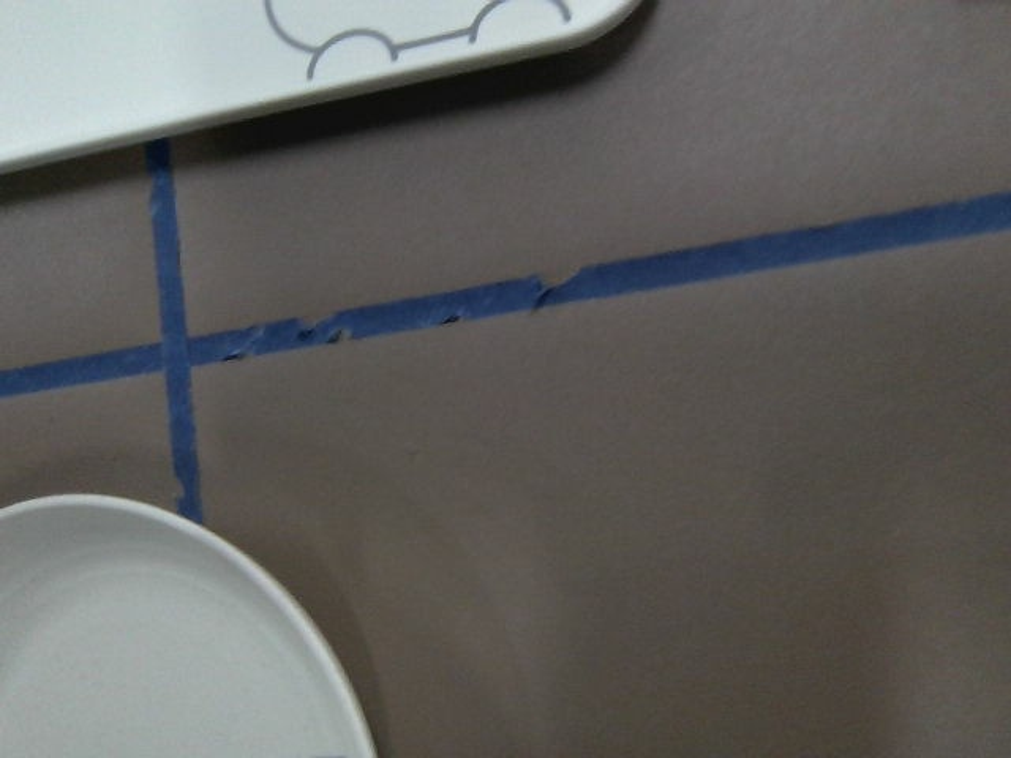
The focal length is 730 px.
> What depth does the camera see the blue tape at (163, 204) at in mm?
The camera is 246 mm from the blue tape at (163, 204).
